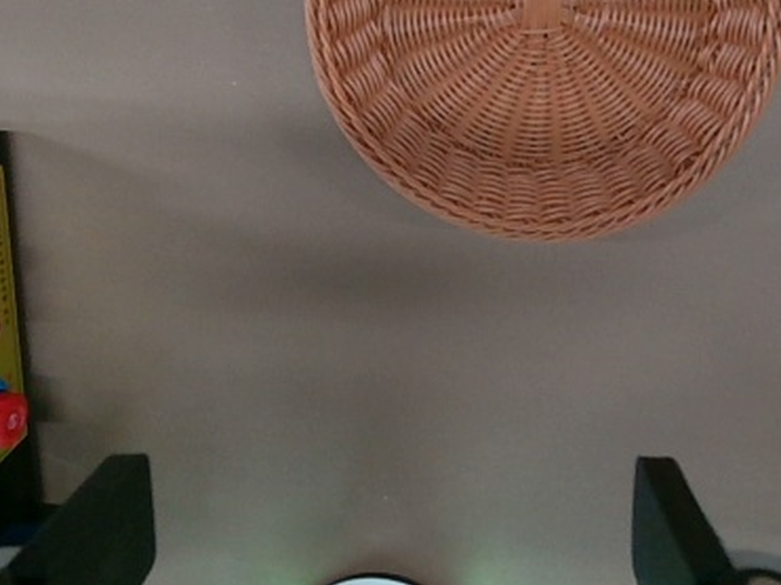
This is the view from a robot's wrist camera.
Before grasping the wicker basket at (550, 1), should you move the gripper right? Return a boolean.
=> True
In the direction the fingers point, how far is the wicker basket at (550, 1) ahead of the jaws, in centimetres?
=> 38.8
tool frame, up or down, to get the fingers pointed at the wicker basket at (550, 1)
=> up
